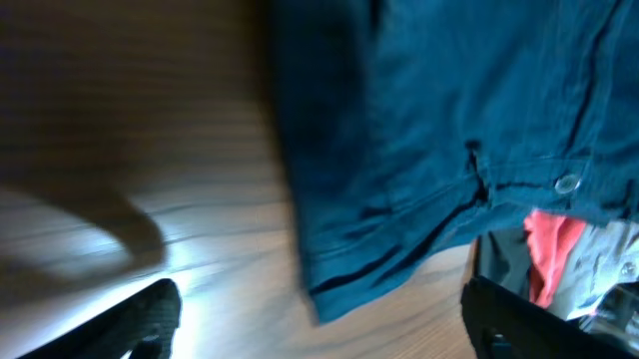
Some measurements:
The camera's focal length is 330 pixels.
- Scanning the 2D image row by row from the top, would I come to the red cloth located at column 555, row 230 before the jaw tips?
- Yes.
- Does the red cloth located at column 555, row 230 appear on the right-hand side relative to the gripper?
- Yes
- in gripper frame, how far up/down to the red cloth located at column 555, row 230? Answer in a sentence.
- The gripper's vertical error to the red cloth located at column 555, row 230, expressed in its own frame, is 8.1 centimeters down.
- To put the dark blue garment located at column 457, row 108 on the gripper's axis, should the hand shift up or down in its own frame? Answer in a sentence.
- For pointing at the dark blue garment located at column 457, row 108, the required vertical shift in gripper coordinates is up.
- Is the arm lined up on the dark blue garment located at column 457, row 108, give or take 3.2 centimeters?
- No
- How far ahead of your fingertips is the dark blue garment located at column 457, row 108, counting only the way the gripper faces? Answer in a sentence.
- The forward distance from the fingertips along the gripper's axis to the dark blue garment located at column 457, row 108 is 8.7 centimeters.
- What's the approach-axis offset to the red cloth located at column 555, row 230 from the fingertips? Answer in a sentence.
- For the fingertips to be even with the red cloth located at column 555, row 230, the arm must advance 14.8 centimeters.
